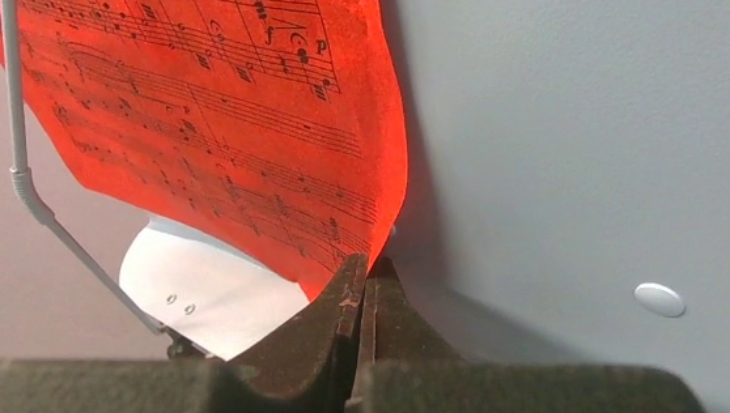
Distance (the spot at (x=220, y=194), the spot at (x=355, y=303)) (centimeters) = 10.7
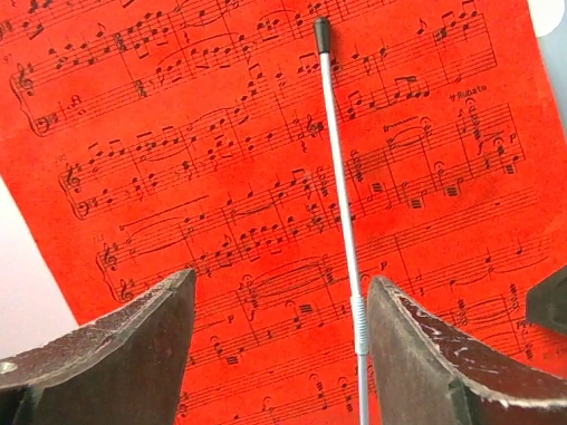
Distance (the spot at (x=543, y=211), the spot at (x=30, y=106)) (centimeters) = 19.8
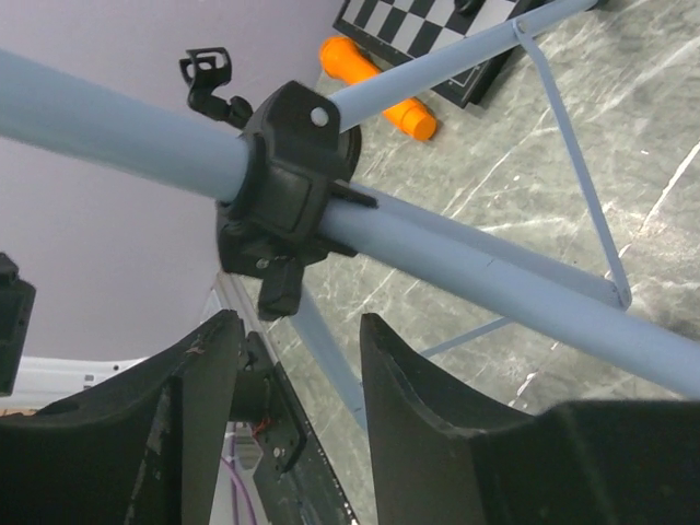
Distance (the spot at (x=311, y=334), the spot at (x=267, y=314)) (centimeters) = 7.2
